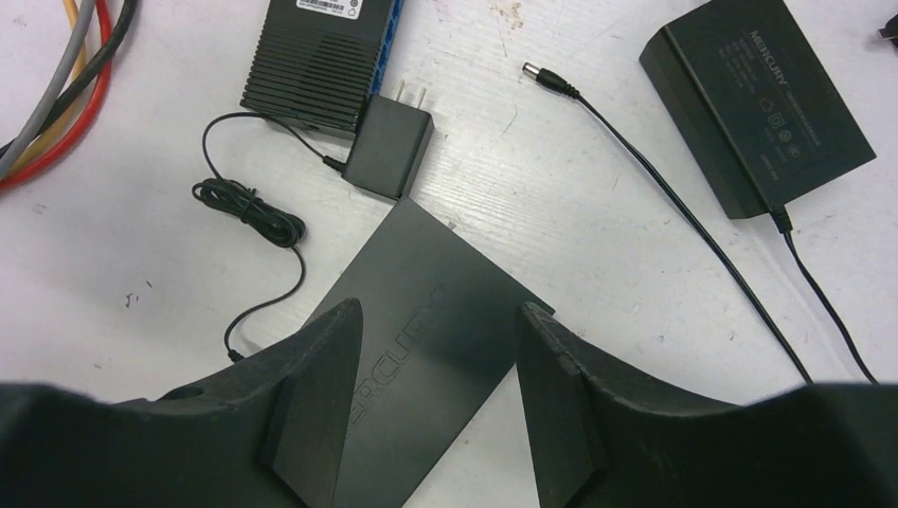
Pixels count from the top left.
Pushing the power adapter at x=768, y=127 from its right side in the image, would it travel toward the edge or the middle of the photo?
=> The middle.
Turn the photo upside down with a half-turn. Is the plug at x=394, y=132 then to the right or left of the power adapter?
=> Right.
